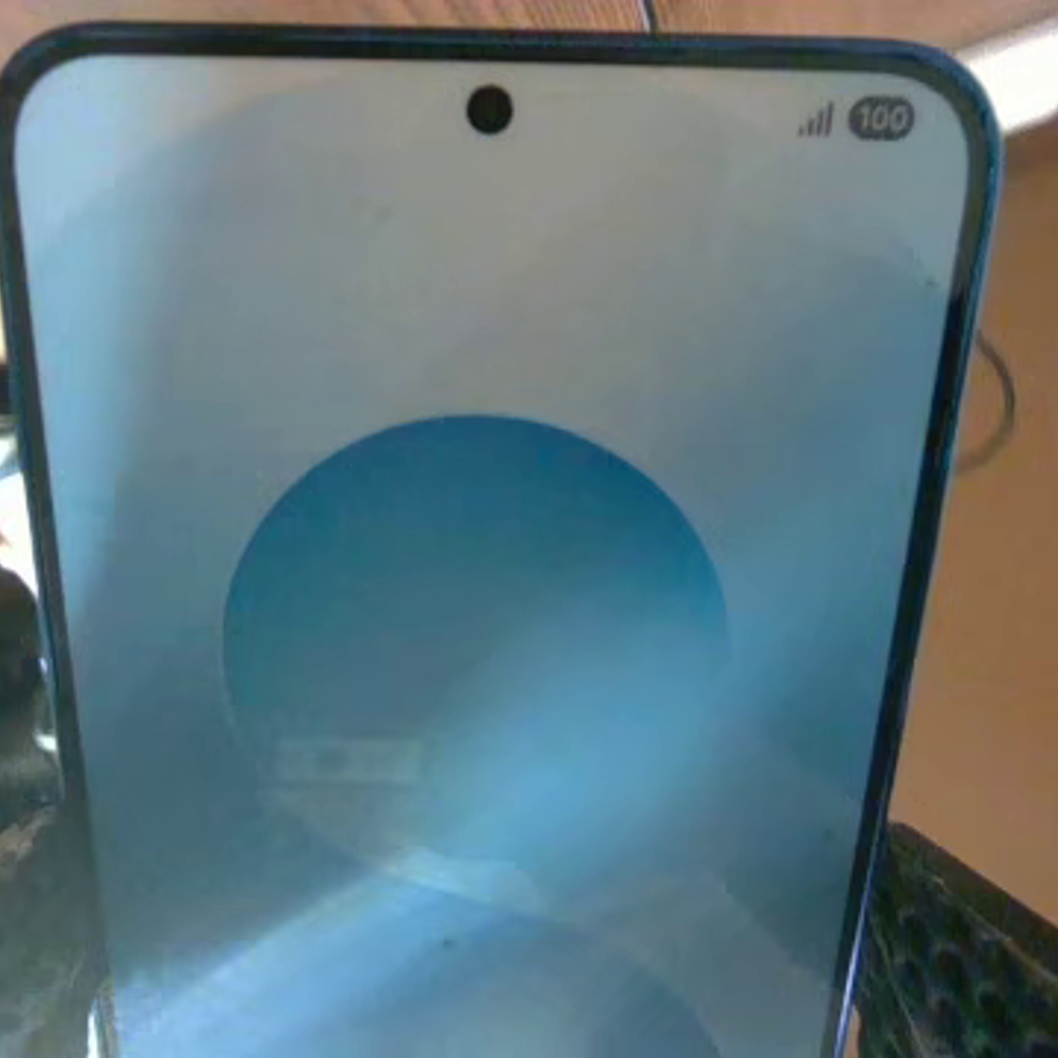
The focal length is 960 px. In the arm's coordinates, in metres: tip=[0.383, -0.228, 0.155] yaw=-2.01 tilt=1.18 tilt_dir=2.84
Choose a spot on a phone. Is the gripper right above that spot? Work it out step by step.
Phone: at (486, 307)
Spot straight below the gripper: (483, 868)
Error right in the image ≈ 0.016 m
Error up in the image ≈ 0.020 m
Image right, in the arm's axes = (cos(yaw), sin(yaw)) = (cos(-2.01), sin(-2.01)) = (-0.425, -0.905)
Image up, in the arm's axes = (-sin(yaw), cos(yaw)) = (0.905, -0.425)
Move = error right · image right + error up · image up = 0.016 · (-0.425, -0.905) + 0.020 · (0.905, -0.425) = (0.011, -0.023) m
Target = tip + move = (0.383, -0.228) + (0.011, -0.023) = (0.394, -0.251) m
Distance to move = √(0.011² + (-0.023)²) = 0.025 m
Lined up (within 0.02 m)? 0.025 ≥ 0.02, so no
